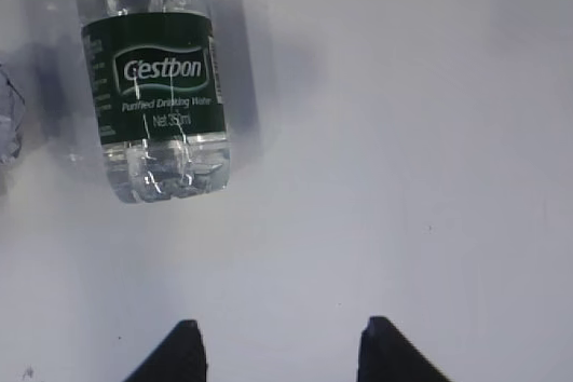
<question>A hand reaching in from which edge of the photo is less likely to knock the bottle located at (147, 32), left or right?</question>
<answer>right</answer>
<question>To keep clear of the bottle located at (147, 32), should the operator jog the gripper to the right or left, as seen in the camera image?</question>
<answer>right</answer>
